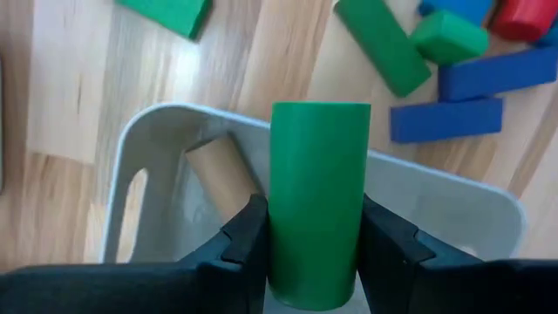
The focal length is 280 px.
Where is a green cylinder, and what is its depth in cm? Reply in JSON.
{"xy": [318, 129], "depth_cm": 7.5}
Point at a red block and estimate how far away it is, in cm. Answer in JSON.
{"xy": [524, 18], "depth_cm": 16.8}
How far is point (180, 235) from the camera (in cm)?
21.0
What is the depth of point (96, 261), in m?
0.211
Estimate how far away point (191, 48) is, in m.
0.180
